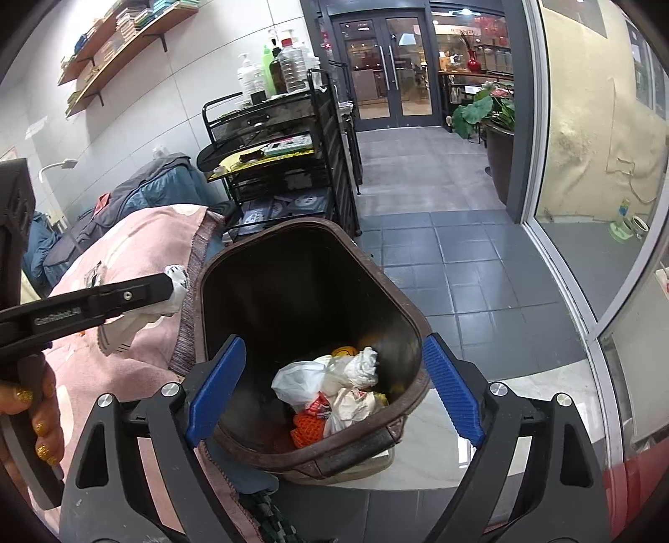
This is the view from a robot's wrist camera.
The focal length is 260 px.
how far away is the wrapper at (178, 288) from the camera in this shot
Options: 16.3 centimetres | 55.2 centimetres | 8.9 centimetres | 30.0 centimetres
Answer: 16.3 centimetres
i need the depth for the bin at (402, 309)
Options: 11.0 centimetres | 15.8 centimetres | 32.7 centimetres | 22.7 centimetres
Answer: 22.7 centimetres
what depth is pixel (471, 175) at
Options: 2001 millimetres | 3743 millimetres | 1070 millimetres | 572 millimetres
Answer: 2001 millimetres
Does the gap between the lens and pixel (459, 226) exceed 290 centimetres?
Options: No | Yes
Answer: No
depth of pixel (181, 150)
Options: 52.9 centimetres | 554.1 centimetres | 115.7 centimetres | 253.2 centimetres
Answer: 115.7 centimetres
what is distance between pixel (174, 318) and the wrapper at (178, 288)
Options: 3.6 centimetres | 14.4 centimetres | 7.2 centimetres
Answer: 14.4 centimetres
